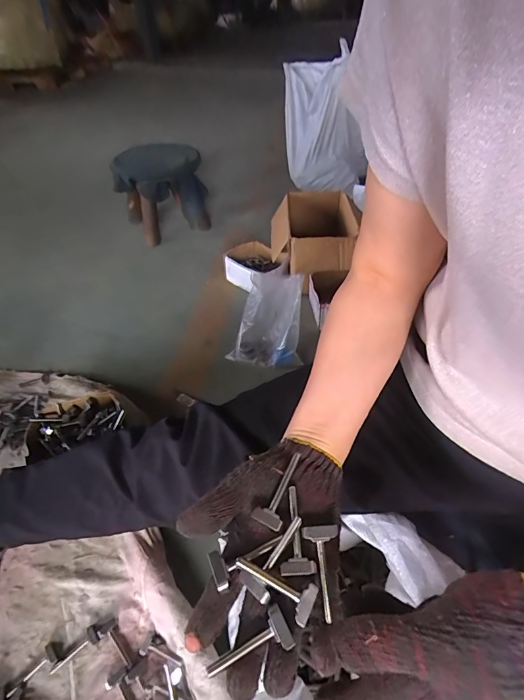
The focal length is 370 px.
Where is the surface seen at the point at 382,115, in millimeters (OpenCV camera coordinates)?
(75, -146, 230)

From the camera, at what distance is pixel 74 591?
521mm

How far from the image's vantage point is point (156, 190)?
1.123 m

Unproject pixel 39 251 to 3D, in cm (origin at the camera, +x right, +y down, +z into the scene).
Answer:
(-80.6, -35.6, 133.3)

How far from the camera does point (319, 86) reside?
4.163ft

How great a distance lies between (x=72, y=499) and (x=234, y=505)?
0.289 metres

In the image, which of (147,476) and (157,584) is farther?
(157,584)

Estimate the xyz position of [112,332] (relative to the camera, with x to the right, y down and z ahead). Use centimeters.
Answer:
(-37.8, -4.4, 93.4)

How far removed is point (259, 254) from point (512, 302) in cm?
94.3

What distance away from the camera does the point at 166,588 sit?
494mm

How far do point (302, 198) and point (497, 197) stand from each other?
98.1 centimetres

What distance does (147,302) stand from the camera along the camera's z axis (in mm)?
1077

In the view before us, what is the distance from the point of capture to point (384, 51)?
0.667ft

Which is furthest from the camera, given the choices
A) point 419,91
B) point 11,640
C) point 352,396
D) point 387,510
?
point 11,640

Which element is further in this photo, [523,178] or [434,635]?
[434,635]

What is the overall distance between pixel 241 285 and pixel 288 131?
78.0 centimetres

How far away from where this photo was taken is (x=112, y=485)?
460 millimetres

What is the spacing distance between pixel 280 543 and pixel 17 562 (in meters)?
0.500

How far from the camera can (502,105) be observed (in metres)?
0.166

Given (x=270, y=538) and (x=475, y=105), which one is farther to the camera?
(x=270, y=538)

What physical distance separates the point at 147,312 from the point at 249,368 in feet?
1.434

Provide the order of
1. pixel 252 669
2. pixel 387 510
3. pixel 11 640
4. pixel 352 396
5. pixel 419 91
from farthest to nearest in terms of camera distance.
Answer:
pixel 11 640 → pixel 387 510 → pixel 352 396 → pixel 252 669 → pixel 419 91

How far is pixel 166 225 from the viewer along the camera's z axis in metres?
1.247
